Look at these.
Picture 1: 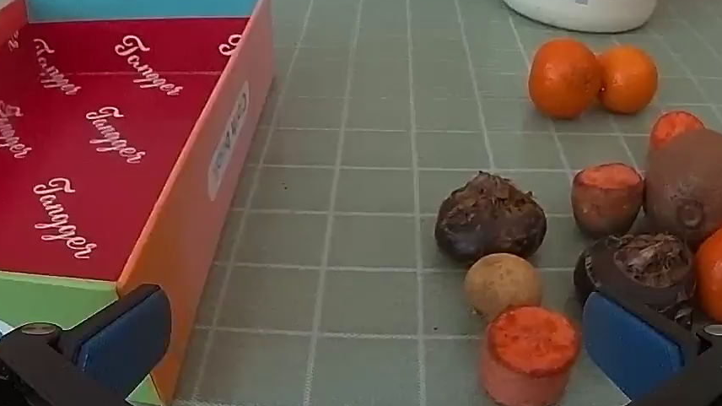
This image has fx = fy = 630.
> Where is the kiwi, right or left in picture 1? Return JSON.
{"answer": "right"}
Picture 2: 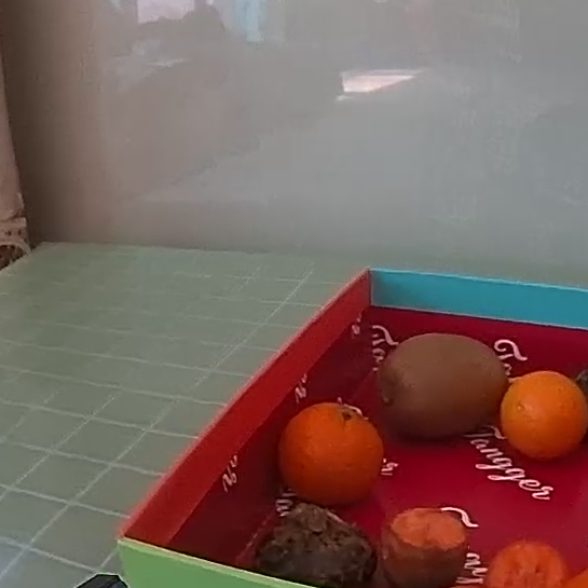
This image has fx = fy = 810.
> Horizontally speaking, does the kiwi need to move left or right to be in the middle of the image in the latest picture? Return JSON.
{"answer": "left"}
